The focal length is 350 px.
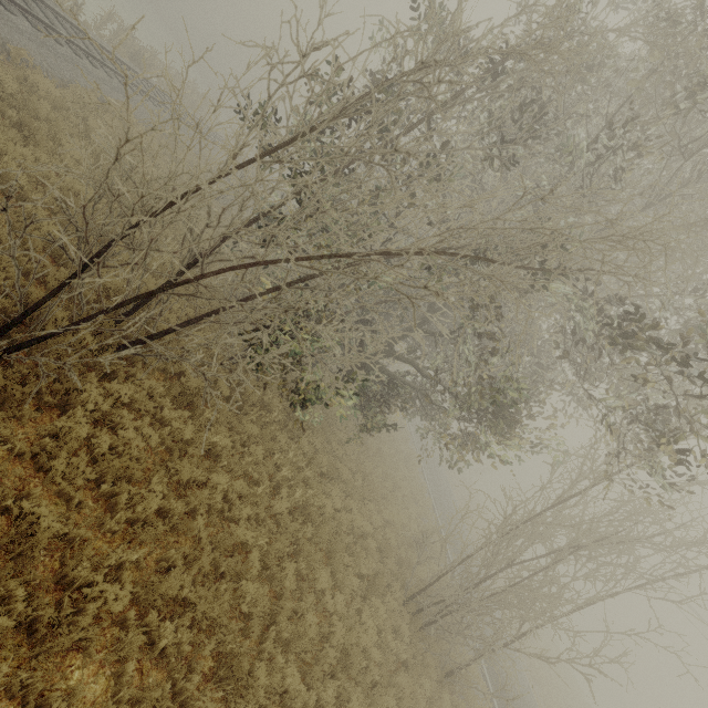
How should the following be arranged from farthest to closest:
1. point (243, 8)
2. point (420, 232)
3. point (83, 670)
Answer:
point (243, 8), point (420, 232), point (83, 670)

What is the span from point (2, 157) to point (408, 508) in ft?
64.6

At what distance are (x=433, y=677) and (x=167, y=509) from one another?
9583 millimetres

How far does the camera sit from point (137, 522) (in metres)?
5.69

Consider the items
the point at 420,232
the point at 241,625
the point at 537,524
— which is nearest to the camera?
the point at 241,625

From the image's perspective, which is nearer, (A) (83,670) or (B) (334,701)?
(A) (83,670)

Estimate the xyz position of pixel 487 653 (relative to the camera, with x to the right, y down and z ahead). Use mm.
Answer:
(3742, 8400, 9938)

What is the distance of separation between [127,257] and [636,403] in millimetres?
11360

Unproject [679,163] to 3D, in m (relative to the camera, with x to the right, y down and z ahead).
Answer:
(7.50, -4.39, 8.15)

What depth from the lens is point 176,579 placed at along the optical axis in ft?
18.1

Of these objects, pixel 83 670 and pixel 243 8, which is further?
pixel 243 8

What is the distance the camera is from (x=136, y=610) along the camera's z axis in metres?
5.12

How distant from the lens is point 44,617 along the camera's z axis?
399cm

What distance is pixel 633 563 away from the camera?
1039 centimetres

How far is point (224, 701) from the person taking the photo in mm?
5262

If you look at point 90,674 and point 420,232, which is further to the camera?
point 420,232

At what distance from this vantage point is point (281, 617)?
22.7 ft

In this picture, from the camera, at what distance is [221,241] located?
6762mm

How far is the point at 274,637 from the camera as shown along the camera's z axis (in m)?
6.59

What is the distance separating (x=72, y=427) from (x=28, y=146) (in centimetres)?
765

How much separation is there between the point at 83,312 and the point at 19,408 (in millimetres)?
2205

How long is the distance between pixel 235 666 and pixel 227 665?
214 mm

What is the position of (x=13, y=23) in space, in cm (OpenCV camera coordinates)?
(-1022, -993, 1064)
